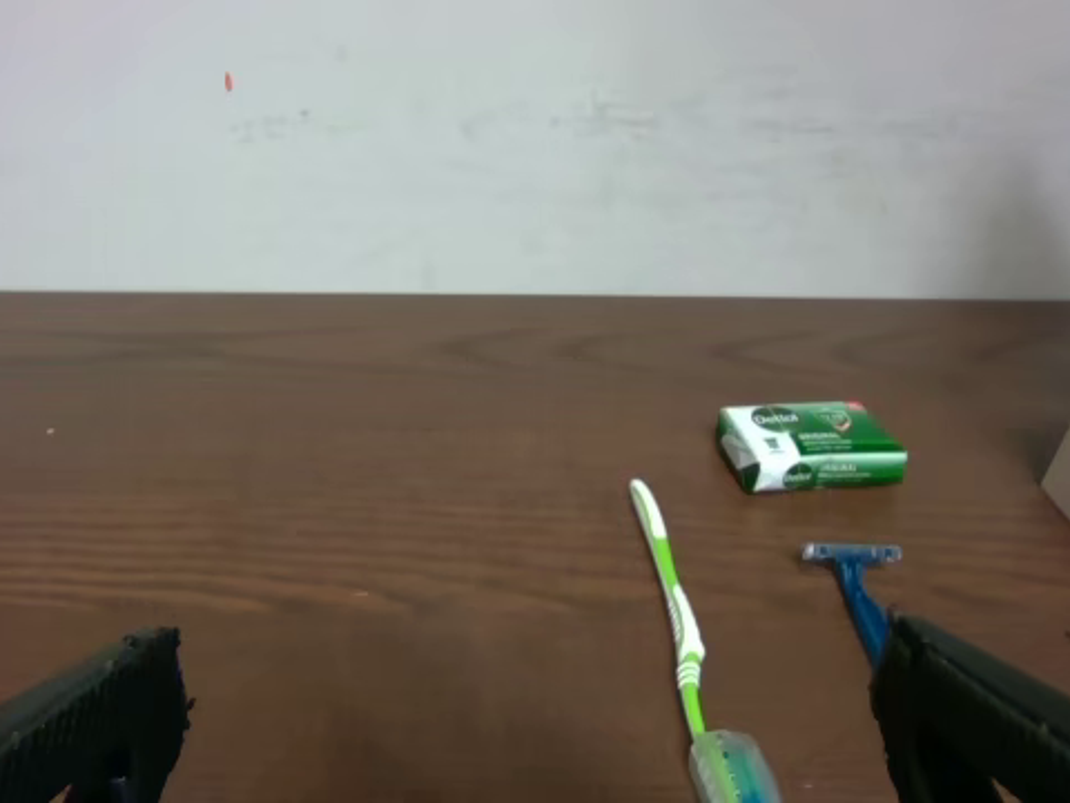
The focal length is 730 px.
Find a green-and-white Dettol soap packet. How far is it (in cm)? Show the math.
Location: (794, 447)
Edge pixels: (721, 451), (894, 440)
Span in the image = √((894 - 721)² + (451 - 440)²) = 173 px
Real span ≈ 9.4 cm
Distance = focal length · real span / span in the image = 730 · 9.4 / 173 = 39.7 cm
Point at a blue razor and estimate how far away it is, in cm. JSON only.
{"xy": [850, 558], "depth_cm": 33.9}
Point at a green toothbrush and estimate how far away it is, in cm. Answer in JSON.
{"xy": [725, 757], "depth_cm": 24.8}
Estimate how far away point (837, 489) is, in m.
0.397
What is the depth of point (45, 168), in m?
0.552
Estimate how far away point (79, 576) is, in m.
0.331
